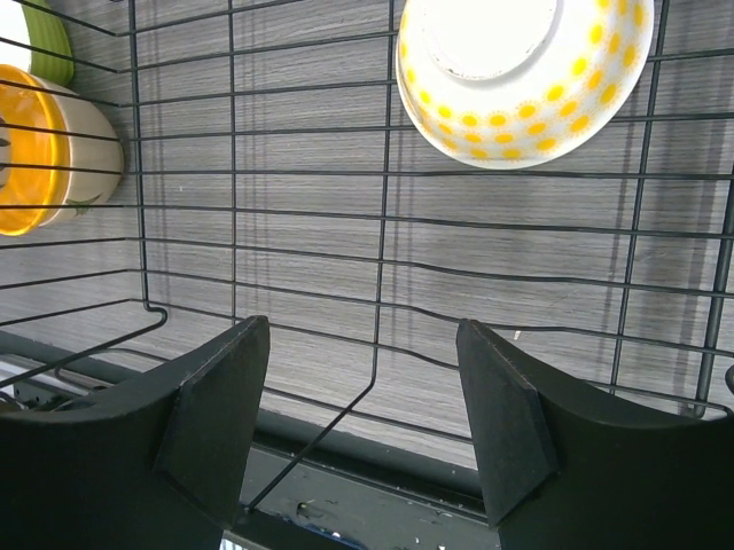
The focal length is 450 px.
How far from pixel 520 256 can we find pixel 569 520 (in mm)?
203

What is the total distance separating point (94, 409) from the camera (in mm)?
70

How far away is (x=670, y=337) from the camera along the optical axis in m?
0.233

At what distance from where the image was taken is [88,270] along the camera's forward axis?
440 millimetres

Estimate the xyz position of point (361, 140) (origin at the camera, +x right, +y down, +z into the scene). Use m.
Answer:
(-0.004, -0.087, 0.292)

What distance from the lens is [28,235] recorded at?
478 millimetres

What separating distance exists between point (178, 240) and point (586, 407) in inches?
14.39

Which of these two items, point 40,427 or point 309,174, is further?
point 309,174

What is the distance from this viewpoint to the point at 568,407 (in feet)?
0.244

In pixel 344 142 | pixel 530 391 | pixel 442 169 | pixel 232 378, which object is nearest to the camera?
pixel 530 391

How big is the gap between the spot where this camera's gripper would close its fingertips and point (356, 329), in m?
0.168

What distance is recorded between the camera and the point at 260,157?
329mm

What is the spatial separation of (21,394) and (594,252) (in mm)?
616

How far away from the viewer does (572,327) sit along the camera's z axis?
0.253m

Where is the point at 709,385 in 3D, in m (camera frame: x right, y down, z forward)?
(0.175, 0.057, 0.228)

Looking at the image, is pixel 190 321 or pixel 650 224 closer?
pixel 650 224

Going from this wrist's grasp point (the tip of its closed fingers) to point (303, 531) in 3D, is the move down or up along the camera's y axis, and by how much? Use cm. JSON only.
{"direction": "down", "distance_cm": 8.1}

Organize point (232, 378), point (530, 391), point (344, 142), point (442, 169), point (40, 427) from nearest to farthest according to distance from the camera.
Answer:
point (40, 427)
point (530, 391)
point (232, 378)
point (442, 169)
point (344, 142)

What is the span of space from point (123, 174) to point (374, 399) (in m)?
0.282

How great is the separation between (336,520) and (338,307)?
6.69 inches

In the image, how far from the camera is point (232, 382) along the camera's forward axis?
111 mm

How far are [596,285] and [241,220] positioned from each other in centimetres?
24.9

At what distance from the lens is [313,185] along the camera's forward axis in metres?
0.313

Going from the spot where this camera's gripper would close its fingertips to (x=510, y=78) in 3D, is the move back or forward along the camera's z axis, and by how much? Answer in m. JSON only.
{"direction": "forward", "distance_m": 0.035}

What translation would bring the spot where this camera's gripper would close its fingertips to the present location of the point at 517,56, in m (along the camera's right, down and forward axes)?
(0.062, -0.105, 0.028)

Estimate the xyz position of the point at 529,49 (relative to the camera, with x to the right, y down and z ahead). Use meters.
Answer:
(0.063, -0.089, 0.176)

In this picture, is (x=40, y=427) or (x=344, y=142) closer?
(x=40, y=427)
